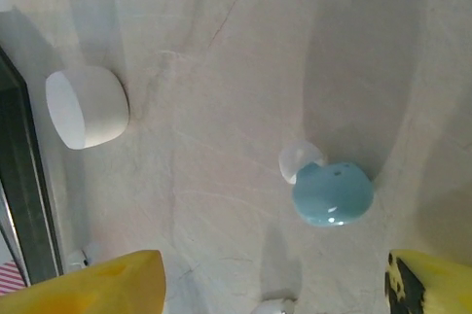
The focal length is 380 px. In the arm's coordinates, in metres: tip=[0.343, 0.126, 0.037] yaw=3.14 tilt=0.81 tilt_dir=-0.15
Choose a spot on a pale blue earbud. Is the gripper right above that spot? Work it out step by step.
Pale blue earbud: pixel (331, 192)
Going straight down, the gripper lands at: (338, 225)
Error right in the picture: about 0.006 m
Error up in the picture: about 0.019 m
Picture right, in the arm's axes = (cos(yaw), sin(yaw)) = (cos(3.14), sin(3.14)) = (-1.000, 0.002)
Picture up, in the arm's axes = (-sin(yaw), cos(yaw)) = (-0.002, -1.000)
Move = error right * picture right + error up * picture up = 0.006 * (-1.000, 0.002) + 0.019 * (-0.002, -1.000) = (-0.006, -0.019) m
Goal = tip + move = (0.343, 0.126) + (-0.006, -0.019) = (0.337, 0.107) m
Length of the move = sqrt((-0.006)^2 + (-0.019)^2) = 0.01992 m
Lined up (within 0.02 m)? 0.01992 < 0.02, so yes
